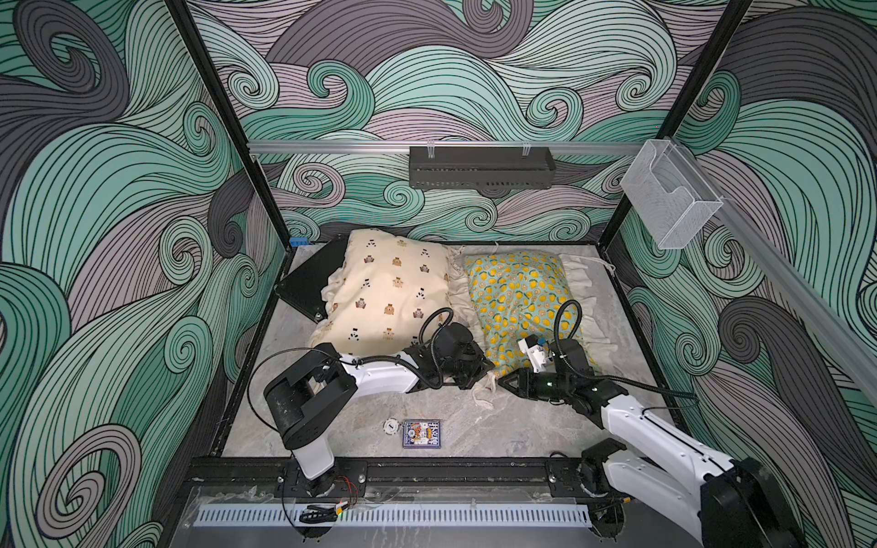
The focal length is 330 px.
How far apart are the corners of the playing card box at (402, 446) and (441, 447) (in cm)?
9.2
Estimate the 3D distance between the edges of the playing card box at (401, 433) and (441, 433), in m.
0.095
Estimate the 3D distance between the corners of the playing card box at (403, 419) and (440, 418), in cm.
9.2
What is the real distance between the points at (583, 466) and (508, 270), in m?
0.523
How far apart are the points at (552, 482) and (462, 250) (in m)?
0.729
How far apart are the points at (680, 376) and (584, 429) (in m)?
0.326
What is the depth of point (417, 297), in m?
0.950
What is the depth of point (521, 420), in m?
0.837
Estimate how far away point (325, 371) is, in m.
0.515
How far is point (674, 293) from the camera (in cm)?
93.3
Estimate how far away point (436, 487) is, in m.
0.738
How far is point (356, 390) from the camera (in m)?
0.471
